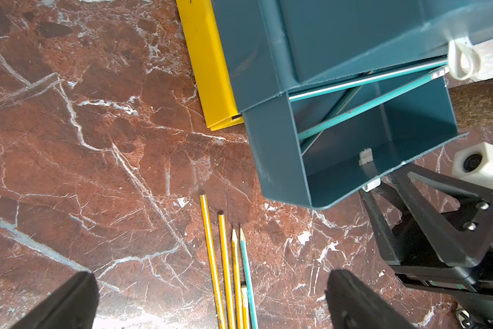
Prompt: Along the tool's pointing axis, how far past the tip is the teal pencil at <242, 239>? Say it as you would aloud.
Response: fourteen centimetres

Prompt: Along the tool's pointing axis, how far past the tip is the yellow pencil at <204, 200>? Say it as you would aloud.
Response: fifteen centimetres

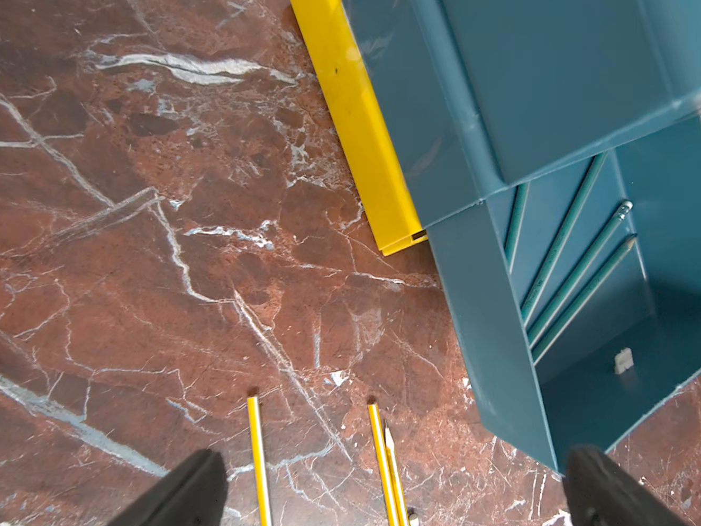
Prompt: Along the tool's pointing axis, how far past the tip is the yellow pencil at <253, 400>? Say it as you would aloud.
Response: eleven centimetres

